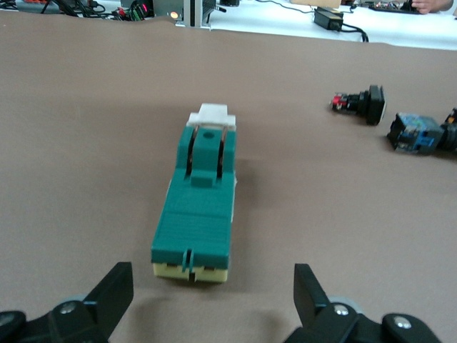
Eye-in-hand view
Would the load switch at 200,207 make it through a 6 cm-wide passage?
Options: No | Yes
Yes
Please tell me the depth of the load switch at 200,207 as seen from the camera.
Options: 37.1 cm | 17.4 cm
17.4 cm
